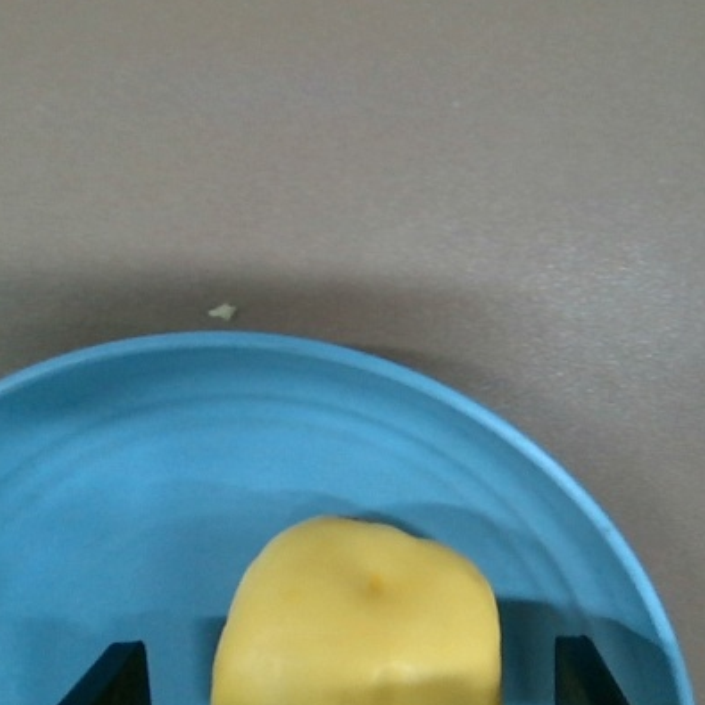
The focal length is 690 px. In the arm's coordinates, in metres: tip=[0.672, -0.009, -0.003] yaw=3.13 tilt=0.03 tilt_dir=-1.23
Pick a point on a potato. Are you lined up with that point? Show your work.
Potato: pixel (356, 688)
Spot straight below the gripper: (353, 657)
Gap right in the image: about 0.003 m
Gap up in the image: about 0.009 m (as if seen from straight overhead; perspective puts the point's pixel below the landing spot)
Image right, in the arm's axes = (cos(yaw), sin(yaw)) = (cos(3.13), sin(3.13)) = (-1.000, 0.012)
Image up, in the arm's axes = (-sin(yaw), cos(yaw)) = (-0.012, -1.000)
Move = gap right * image right + gap up * image up = 0.003 * (-1.000, 0.012) + 0.009 * (-0.012, -1.000) = (-0.003, -0.009) m
Target = tip + move = (0.672, -0.009) + (-0.003, -0.009) = (0.669, -0.018) m
Length of the move = sqrt((-0.003)^2 + (-0.009)^2) = 0.009 m
Lined up (within 0.02 m)? 0.009 < 0.02, so yes
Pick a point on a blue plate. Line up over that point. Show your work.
Blue plate: pixel (54, 511)
Spot straight below the gripper: (353, 657)
Gap right in the image: about -0.066 m
Gap up in the image: about 0.037 m
Image right, in the arm's axes = (cos(yaw), sin(yaw)) = (cos(3.13), sin(3.13)) = (-1.000, 0.012)
Image up, in the arm's axes = (-sin(yaw), cos(yaw)) = (-0.012, -1.000)
Move = gap right * image right + gap up * image up = -0.066 * (-1.000, 0.012) + 0.037 * (-0.012, -1.000) = (0.066, -0.038) m
Target = tip + move = (0.672, -0.009) + (0.066, -0.038) = (0.738, -0.047) m
Length of the move = sqrt(0.066^2 + (-0.038)^2) = 0.076 m
Already lined up (within 0.02 m)? 0.076 >= 0.02, so no
